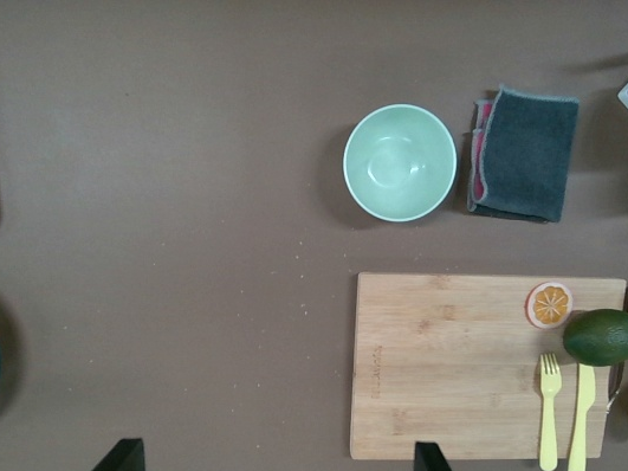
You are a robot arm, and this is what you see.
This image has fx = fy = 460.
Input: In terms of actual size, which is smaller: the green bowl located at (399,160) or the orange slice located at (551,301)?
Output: The orange slice
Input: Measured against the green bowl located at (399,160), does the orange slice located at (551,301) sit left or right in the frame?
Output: Right
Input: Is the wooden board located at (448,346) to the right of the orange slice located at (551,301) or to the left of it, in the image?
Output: Left
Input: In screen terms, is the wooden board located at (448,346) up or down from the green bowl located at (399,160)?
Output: Down
